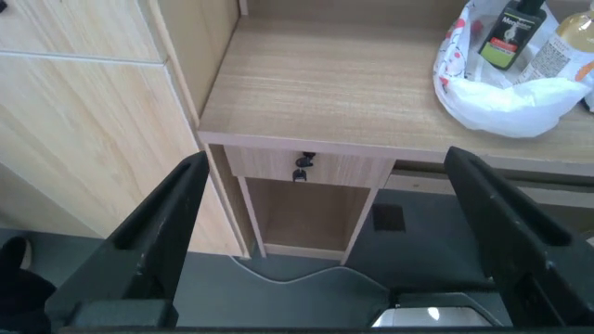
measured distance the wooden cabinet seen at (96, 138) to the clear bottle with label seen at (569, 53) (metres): 0.725
